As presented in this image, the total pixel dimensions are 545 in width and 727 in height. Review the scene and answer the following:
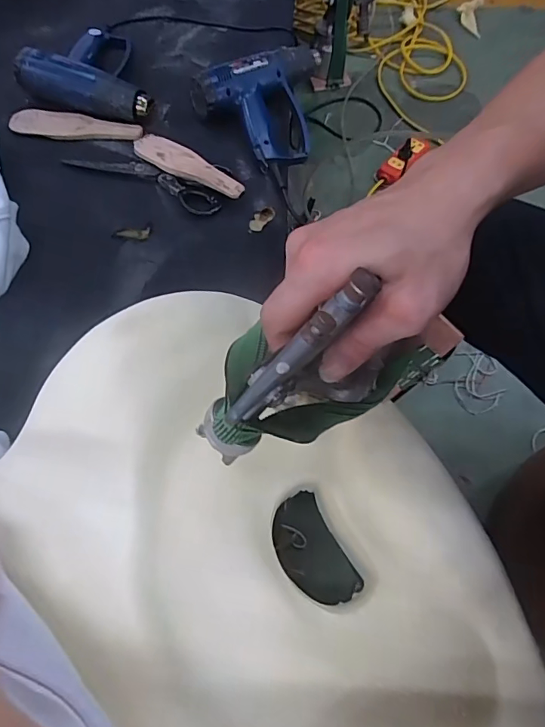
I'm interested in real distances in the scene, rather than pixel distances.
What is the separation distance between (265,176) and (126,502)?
504mm

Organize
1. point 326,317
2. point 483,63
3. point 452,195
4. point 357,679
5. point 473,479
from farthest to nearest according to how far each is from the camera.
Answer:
point 483,63 > point 473,479 > point 357,679 > point 452,195 > point 326,317

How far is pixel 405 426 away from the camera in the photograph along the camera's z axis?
488 millimetres

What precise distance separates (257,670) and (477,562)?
0.716 ft

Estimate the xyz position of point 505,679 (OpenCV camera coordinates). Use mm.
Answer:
(212, 287, 473)

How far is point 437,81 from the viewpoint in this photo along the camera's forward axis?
1.27 m

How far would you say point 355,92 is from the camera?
124.8cm

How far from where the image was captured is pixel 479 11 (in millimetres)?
1372

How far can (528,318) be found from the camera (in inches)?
18.63

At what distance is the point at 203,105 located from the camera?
2.286 ft

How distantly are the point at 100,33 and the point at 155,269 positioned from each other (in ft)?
1.76

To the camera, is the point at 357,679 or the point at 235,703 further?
the point at 357,679

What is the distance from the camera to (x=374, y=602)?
47.6 centimetres

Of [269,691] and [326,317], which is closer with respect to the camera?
[326,317]

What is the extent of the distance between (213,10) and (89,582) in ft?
3.26

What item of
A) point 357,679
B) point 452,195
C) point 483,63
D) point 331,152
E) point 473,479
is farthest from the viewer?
point 483,63

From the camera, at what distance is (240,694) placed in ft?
1.34

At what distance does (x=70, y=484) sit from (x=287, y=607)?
0.748 feet

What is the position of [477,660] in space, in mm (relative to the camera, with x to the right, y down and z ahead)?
(189, 273, 475)

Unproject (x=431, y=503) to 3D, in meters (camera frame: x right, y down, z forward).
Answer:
(0.145, 0.125, 0.451)

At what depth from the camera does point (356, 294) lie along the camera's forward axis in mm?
223

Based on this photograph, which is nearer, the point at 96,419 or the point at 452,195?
the point at 452,195

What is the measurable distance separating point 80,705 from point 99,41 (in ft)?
3.26
